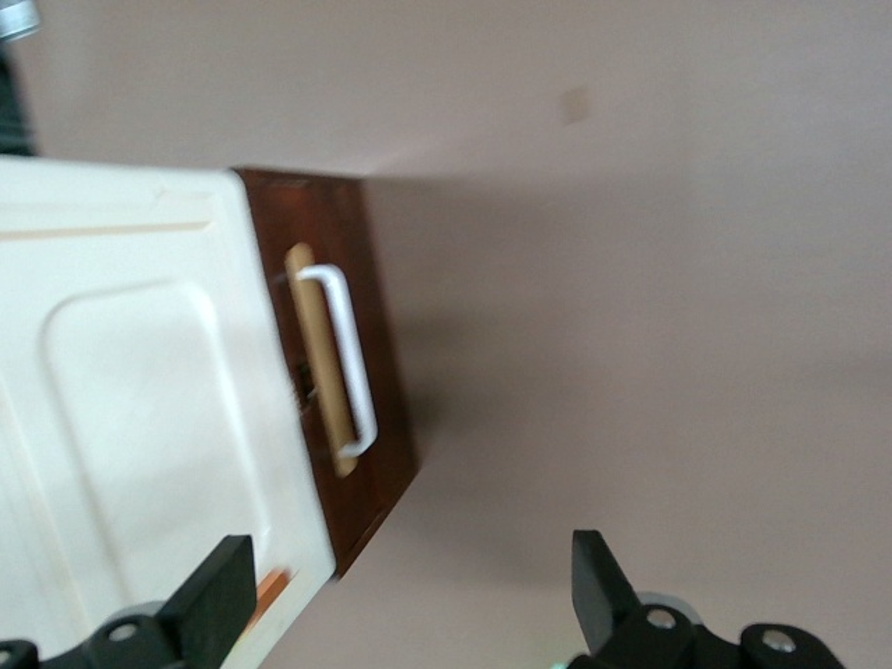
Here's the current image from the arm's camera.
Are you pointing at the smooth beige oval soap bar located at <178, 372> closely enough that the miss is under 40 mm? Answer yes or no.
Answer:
I don't see any smooth beige oval soap bar in this image.
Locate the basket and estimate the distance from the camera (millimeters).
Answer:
No basket in view, so I can't say.
